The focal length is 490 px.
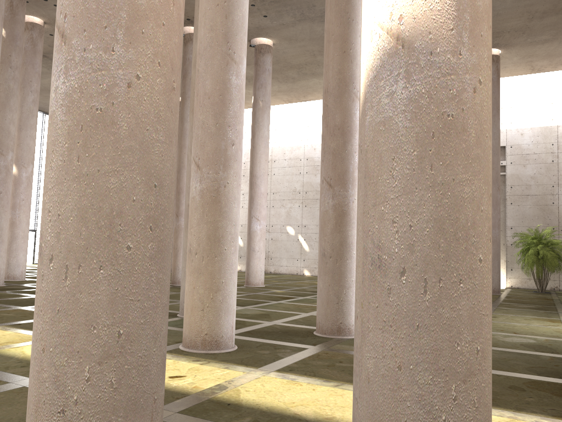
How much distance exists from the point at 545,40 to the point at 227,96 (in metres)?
18.0

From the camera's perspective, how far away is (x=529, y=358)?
7.52 m

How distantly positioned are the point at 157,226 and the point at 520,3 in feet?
60.7

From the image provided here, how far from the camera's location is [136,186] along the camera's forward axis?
284 centimetres

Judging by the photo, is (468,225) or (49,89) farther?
(49,89)

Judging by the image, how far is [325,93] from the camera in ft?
30.6

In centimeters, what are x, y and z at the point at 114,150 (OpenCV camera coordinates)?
(-95, -35, 279)

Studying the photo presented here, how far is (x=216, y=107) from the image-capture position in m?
7.42

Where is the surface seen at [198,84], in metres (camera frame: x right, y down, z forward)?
(-1.29, -1.97, 7.60)

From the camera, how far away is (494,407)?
5.00 m

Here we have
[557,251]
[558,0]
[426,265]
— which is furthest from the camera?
[557,251]

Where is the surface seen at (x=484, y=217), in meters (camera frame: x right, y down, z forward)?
(1.14, 0.04, 2.72)

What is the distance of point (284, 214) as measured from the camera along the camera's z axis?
102 ft

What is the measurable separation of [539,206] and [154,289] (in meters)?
25.6

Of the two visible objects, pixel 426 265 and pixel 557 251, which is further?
pixel 557 251

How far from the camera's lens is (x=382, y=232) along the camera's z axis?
2.75m

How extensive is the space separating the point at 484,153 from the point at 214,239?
16.6 ft

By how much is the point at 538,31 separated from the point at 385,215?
20.3 metres

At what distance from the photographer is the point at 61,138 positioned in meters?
2.82

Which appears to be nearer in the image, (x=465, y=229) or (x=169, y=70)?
(x=465, y=229)

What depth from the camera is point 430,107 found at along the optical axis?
2678mm

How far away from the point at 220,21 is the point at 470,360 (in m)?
6.49

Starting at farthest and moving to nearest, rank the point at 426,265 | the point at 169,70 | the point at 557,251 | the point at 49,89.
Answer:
the point at 49,89
the point at 557,251
the point at 169,70
the point at 426,265
